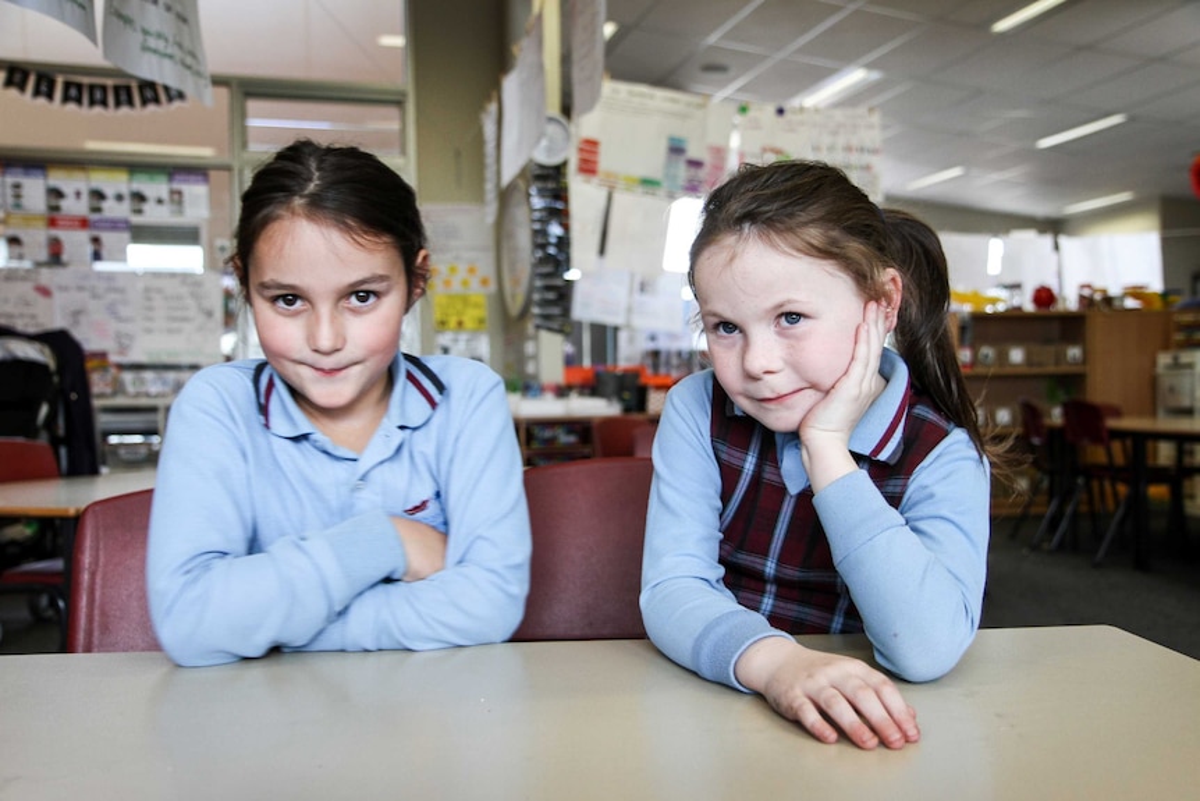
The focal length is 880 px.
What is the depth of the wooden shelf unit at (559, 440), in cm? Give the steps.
Edges: (519, 444), (592, 437)
Real size ≈ 31.5 cm
Apparent size = √((592 - 519)² + (444 - 437)²) = 73 px
Distance from the camera = focal length × real size / apparent size = 880 × 31.5 / 73 = 379.7 cm
